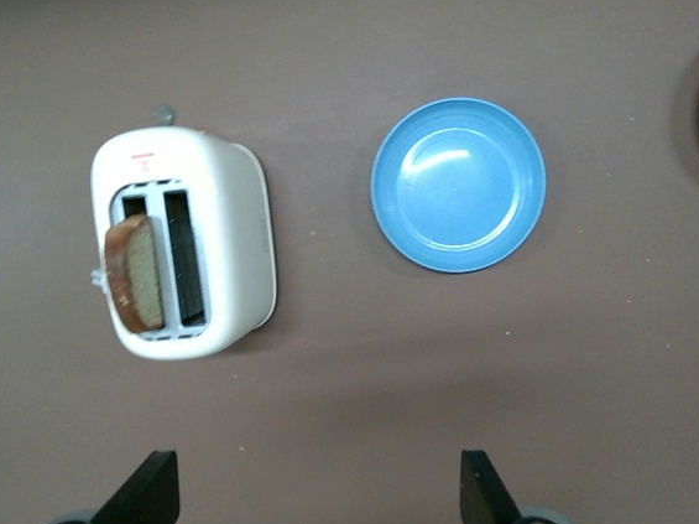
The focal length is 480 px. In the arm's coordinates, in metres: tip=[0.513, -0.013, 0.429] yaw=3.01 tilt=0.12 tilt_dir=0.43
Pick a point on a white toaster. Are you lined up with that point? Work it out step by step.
White toaster: at (234, 243)
Where the gripper would land: (380, 274)
Offset right in the picture ≈ -0.133 m
Offset up in the picture ≈ 0.052 m
Picture right, in the arm's axes = (cos(yaw), sin(yaw)) = (cos(3.01), sin(3.01)) = (-0.991, 0.131)
Picture up, in the arm's axes = (-sin(yaw), cos(yaw)) = (-0.131, -0.991)
Move = offset right * picture right + offset up * picture up = -0.133 * (-0.991, 0.131) + 0.052 * (-0.131, -0.991) = (0.125, -0.069) m
New position = tip + move = (0.513, -0.013) + (0.125, -0.069) = (0.638, -0.082) m
Distance to move = sqrt(0.125^2 + (-0.069)^2) = 0.143 m
Lined up (within 0.02 m)? 0.143 >= 0.02, so no
